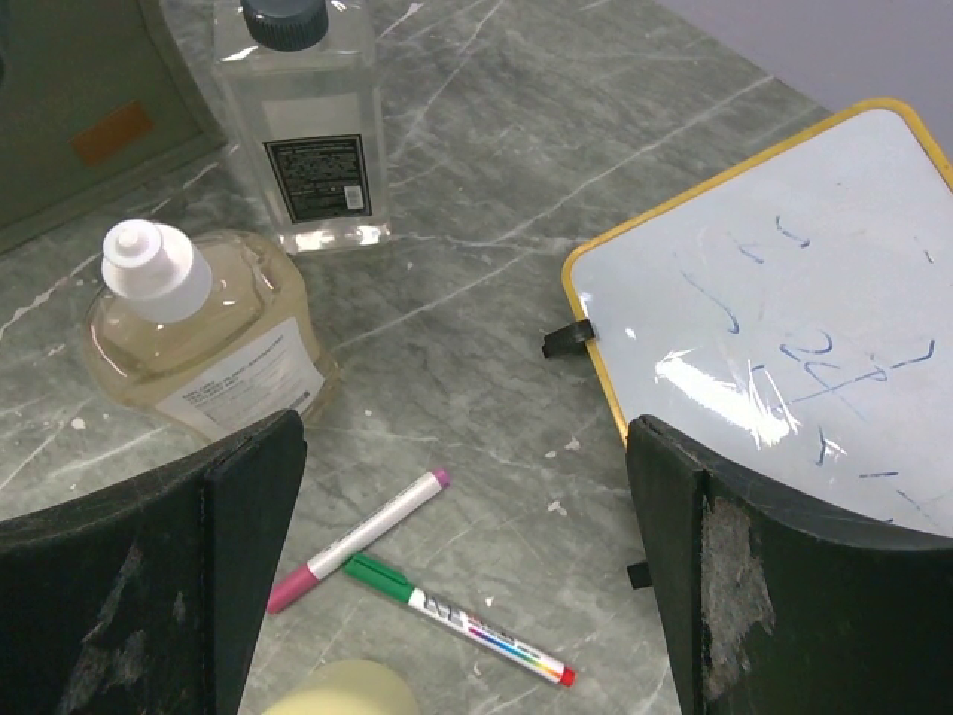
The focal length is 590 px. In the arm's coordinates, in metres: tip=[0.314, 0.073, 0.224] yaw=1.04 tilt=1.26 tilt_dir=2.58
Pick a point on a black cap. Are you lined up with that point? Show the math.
Black cap: pixel (286, 26)
Where the gripper would land if lowered vertically: (448, 514)
Error right in the image ≈ -0.080 m
Error up in the image ≈ 0.180 m
Image right, in the arm's axes = (cos(yaw), sin(yaw)) = (cos(1.04), sin(1.04)) = (0.506, 0.862)
Image up, in the arm's axes = (-sin(yaw), cos(yaw)) = (-0.862, 0.506)
Move = error right × image right + error up × image up = -0.080 × (0.506, 0.862) + 0.180 × (-0.862, 0.506) = (-0.196, 0.022) m
Goal = tip + move = (0.314, 0.073) + (-0.196, 0.022) = (0.118, 0.095) m
Distance to move = √((-0.196)² + 0.022²) = 0.197 m
Lined up (within 0.02 m)? 0.197 ≥ 0.02, so no
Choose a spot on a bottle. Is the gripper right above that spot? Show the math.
Bottle: pixel (295, 75)
Where the gripper would land if lowered vertically: (448, 514)
Error right in the image ≈ -0.080 m
Error up in the image ≈ 0.174 m
Image right, in the arm's axes = (cos(yaw), sin(yaw)) = (cos(1.04), sin(1.04)) = (0.506, 0.862)
Image up, in the arm's axes = (-sin(yaw), cos(yaw)) = (-0.862, 0.506)
Move = error right × image right + error up × image up = -0.080 × (0.506, 0.862) + 0.174 × (-0.862, 0.506) = (-0.190, 0.019) m
Goal = tip + move = (0.314, 0.073) + (-0.190, 0.019) = (0.124, 0.092) m
Distance to move = √((-0.190)² + 0.019²) = 0.191 m
Lined up (within 0.02 m)? 0.191 ≥ 0.02, so no
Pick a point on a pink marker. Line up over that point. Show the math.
Pink marker: pixel (308, 574)
Where the gripper would land if lowered vertically: (448, 514)
Error right in the image ≈ -0.077 m
Error up in the image ≈ -0.035 m
Image right, in the arm's axes = (cos(yaw), sin(yaw)) = (cos(1.04), sin(1.04)) = (0.506, 0.862)
Image up, in the arm's axes = (-sin(yaw), cos(yaw)) = (-0.862, 0.506)
Move = error right × image right + error up × image up = -0.077 × (0.506, 0.862) + (-0.035) × (-0.862, 0.506) = (-0.009, -0.084) m
Goal = tip + move = (0.314, 0.073) + (-0.009, -0.084) = (0.305, -0.011) m
Distance to move = √((-0.009)² + (-0.084)²) = 0.084 m
Lined up already (within 0.02 m)? 0.084 ≥ 0.02, so no
